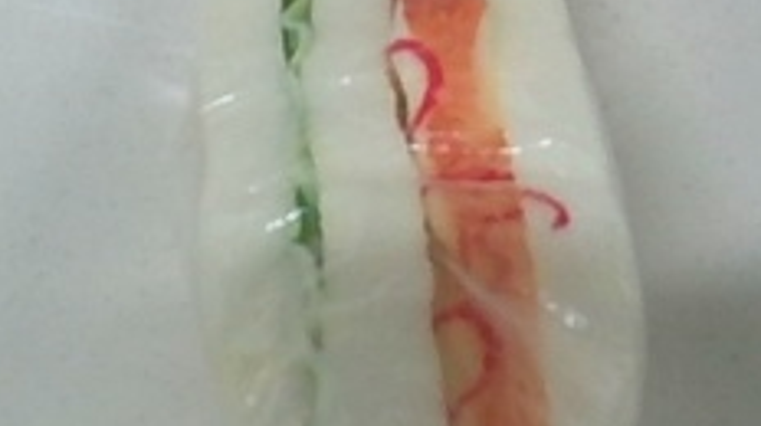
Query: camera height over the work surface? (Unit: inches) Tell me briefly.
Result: It's 8.6 inches up.
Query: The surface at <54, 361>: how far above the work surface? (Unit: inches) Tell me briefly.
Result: Its height is 0.0 inches.
